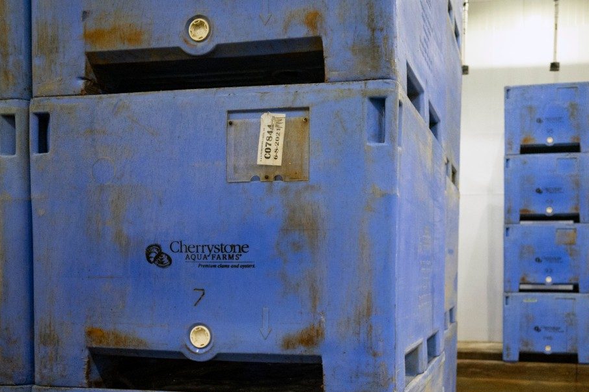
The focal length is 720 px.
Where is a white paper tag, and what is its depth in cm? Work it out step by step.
Pixel: (271, 139)
Opposite edges: (269, 165), (273, 113)
Span in pixels = √((273 - 269)² + (165 - 113)²) = 52 px
Real span ≈ 16.2 cm
Distance from the camera = focal length · real span / span in pixels = 720 · 16.2 / 52 = 224.3 cm
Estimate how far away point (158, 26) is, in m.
2.348
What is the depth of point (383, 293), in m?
2.204
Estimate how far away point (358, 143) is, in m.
2.197
